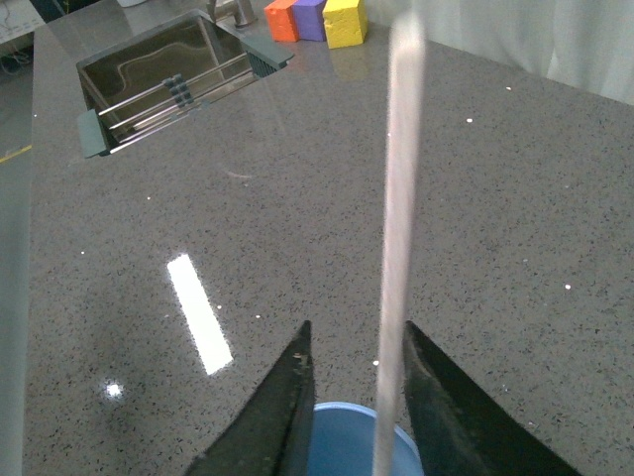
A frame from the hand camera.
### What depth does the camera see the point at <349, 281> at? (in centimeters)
It's 34 centimeters away.

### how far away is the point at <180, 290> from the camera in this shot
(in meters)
That's 0.38 meters.

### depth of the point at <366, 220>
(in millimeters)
About 379 millimeters.

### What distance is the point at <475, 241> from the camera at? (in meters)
The depth is 0.33 meters.

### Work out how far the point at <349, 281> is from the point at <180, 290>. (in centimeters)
Roughly 17 centimeters.

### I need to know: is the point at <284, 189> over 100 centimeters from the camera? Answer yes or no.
No.

